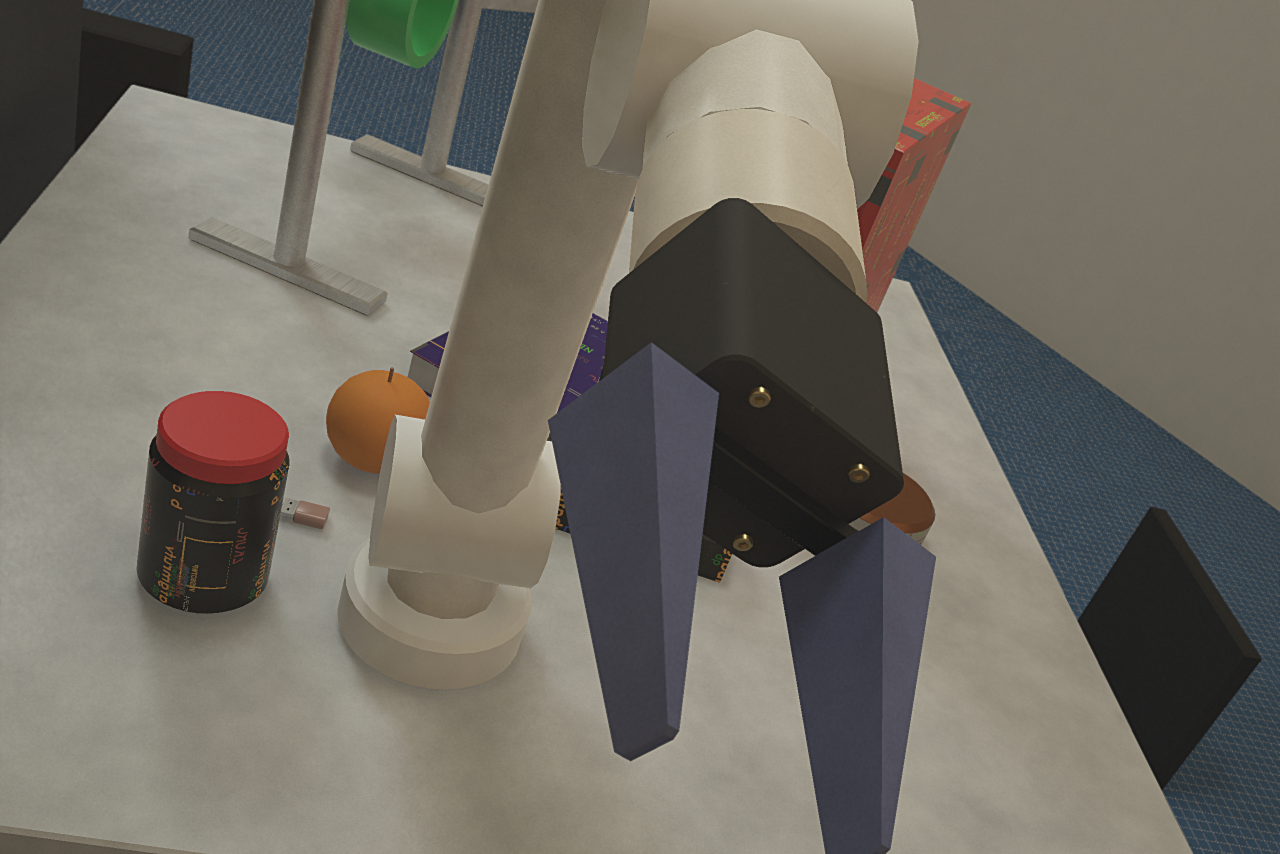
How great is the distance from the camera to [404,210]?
1.165 metres

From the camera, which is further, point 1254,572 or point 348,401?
point 1254,572

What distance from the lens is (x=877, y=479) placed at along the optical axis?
0.978 ft

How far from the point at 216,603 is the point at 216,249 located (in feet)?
1.357

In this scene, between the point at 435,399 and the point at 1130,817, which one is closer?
the point at 435,399

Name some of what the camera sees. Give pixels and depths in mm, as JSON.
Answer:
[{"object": "plug", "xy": [305, 513], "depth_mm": 769}]

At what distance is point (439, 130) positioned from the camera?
1.200 m

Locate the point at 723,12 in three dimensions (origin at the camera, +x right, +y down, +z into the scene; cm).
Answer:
(2.5, -12.4, 38.2)

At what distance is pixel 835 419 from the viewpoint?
28.7 centimetres

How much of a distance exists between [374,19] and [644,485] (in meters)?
0.763

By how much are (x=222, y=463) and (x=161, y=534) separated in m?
0.060

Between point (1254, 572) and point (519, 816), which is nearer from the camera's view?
point (519, 816)

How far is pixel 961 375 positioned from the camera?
3260mm

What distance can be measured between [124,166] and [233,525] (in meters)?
0.552

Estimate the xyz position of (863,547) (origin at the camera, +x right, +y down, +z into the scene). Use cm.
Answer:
(5.2, 2.8, 29.8)

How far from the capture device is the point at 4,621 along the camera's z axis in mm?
647

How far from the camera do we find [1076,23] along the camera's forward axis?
3396 millimetres

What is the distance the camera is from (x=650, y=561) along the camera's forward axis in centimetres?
23.9
